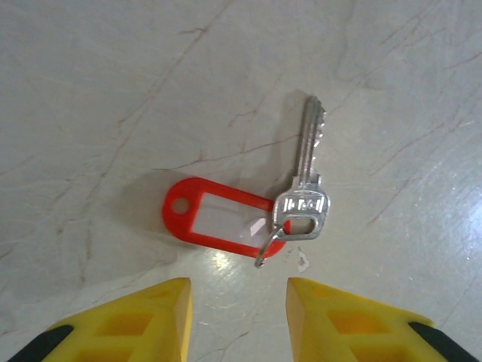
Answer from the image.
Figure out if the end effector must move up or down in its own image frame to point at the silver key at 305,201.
Up.
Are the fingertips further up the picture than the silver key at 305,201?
No.
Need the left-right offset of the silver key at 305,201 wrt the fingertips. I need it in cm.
Right by 2.6cm.
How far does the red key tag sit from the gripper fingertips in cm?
2.7cm.
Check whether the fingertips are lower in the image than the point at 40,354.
No.
